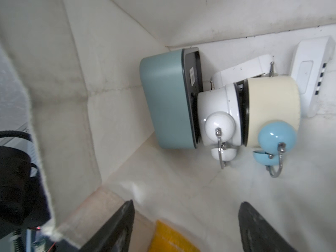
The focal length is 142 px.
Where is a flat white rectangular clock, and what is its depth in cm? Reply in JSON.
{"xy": [310, 73], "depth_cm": 17.3}
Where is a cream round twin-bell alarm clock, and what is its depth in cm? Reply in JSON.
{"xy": [272, 102], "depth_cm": 14.7}
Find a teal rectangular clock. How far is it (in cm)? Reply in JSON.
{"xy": [162, 97], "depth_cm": 13.6}
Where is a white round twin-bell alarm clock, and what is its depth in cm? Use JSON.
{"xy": [217, 100], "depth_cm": 17.5}
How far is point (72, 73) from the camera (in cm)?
8.3
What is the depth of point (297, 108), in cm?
14.2
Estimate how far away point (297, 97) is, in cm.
14.3
